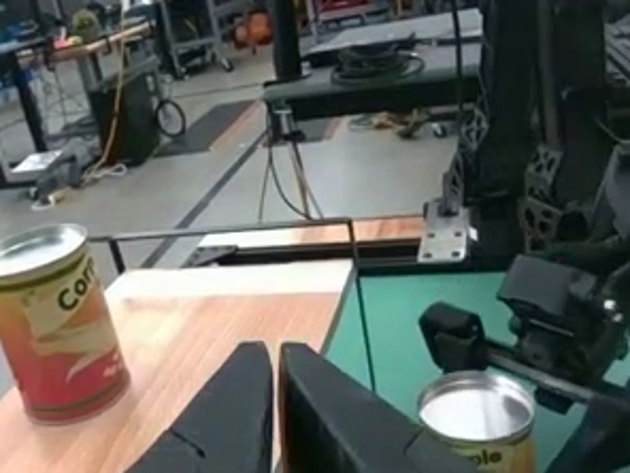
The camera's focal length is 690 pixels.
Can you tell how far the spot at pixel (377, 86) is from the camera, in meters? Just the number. 1.139
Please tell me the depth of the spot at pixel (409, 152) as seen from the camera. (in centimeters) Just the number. 397.9
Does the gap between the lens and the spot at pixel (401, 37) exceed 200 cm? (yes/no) no
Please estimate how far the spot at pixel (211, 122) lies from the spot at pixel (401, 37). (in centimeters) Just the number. 398.6
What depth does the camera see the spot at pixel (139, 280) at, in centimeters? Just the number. 54.3
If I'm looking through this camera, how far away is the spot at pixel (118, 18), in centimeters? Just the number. 518.6
